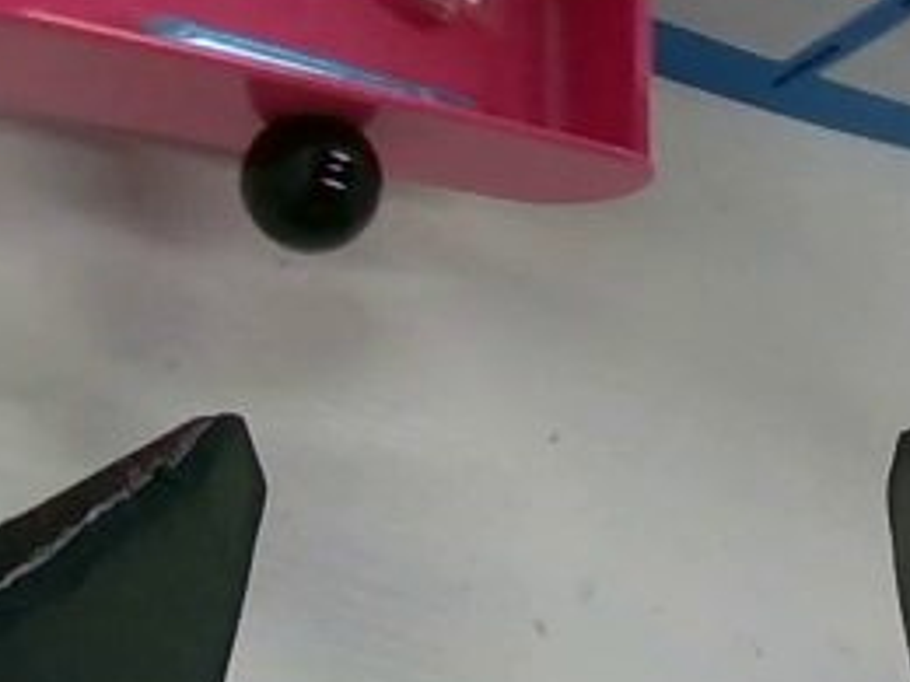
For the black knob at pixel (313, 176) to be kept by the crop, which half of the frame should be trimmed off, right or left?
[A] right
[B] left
[A]
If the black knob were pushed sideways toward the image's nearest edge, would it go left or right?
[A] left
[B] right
[A]
